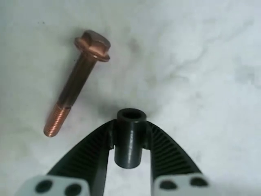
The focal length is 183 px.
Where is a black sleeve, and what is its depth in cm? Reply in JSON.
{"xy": [130, 141], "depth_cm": 11.8}
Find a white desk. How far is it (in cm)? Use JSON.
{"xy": [204, 61], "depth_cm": 11.2}
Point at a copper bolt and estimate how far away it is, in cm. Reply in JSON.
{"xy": [78, 81], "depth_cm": 10.9}
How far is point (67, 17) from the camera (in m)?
0.101
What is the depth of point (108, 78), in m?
0.114
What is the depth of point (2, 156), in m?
0.135
